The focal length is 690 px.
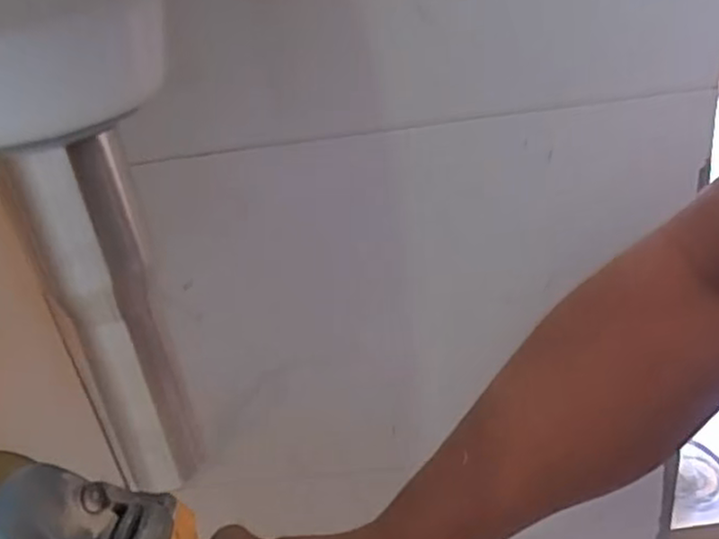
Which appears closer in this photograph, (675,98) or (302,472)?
(675,98)

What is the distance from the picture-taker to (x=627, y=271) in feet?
1.175

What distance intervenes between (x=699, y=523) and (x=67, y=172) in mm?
795

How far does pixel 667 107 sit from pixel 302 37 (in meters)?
0.237

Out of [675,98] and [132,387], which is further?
[675,98]

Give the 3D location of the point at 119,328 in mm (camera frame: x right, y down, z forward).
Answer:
(-83, 21, 242)

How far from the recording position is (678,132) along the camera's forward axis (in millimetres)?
448

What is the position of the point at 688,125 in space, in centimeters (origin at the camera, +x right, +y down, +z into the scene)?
(21.4, -9.4, 44.5)

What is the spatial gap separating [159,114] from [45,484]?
9.02 inches

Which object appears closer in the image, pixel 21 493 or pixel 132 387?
pixel 132 387

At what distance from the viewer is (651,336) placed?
0.346m

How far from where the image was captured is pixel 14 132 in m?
0.182

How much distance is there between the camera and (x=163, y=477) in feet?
0.892

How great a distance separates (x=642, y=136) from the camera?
45.2 centimetres

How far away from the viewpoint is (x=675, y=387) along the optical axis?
35.3 centimetres

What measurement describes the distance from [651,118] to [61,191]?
370 millimetres

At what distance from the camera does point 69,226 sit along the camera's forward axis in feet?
0.720

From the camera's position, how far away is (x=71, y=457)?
420mm

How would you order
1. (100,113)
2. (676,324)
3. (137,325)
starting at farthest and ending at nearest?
(676,324) → (137,325) → (100,113)

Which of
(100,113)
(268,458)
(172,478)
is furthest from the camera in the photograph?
(268,458)

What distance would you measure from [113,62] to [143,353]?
10.8 centimetres

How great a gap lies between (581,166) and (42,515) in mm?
381

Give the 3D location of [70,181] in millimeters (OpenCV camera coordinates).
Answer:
(-90, -28, 217)
